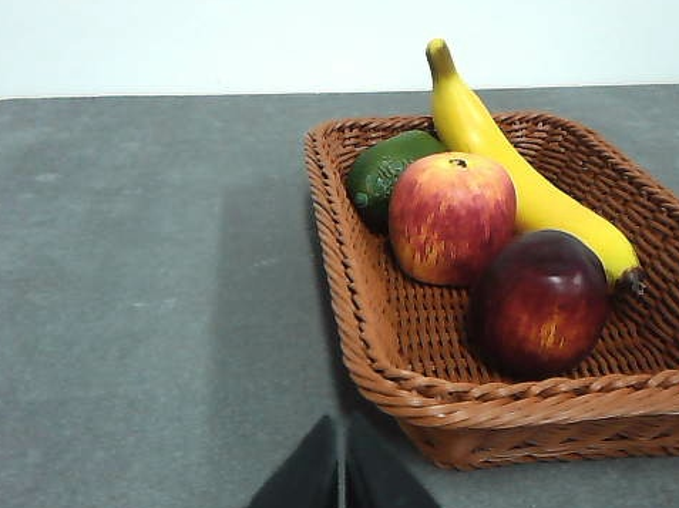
Of the green fruit near (385, 171) and the dark maroon plum near (538, 300), which sits deeper in the scene?
I'd go with the green fruit.
Where along the depth axis is the brown wicker basket near (375, 349), counting from the camera?
23.3 centimetres or so.
How far back from the lens is the red-orange fruit near (451, 215)?
Roughly 33.1 centimetres from the viewpoint.
Find the distance between the dark maroon plum near (538, 300) and the brown wicker basket near (375, 349).
My estimate is 8.3 centimetres.
Teleop here, how wide is the dark maroon plum near (538, 300) so I can set the jaws?
My estimate is 5.4 centimetres.
